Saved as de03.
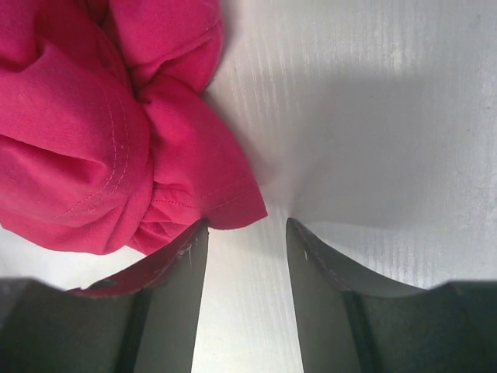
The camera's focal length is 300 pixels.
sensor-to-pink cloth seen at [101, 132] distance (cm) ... 11.6
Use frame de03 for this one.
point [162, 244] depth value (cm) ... 18.9
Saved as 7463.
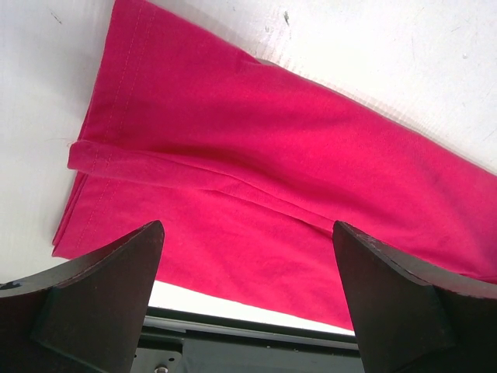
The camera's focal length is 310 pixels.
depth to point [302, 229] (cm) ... 25.9
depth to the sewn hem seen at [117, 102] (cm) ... 18.6
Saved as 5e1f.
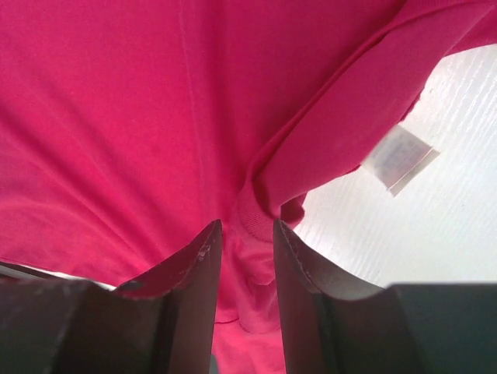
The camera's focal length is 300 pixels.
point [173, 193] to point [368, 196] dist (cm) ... 13.7
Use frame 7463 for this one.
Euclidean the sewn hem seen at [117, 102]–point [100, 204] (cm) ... 8.2
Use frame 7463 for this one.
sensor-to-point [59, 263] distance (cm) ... 24.9
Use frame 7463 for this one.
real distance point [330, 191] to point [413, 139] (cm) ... 7.5
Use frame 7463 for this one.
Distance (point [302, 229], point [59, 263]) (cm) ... 20.5
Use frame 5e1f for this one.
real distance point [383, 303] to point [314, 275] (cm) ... 4.7
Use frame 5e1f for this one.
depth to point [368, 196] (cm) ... 19.9
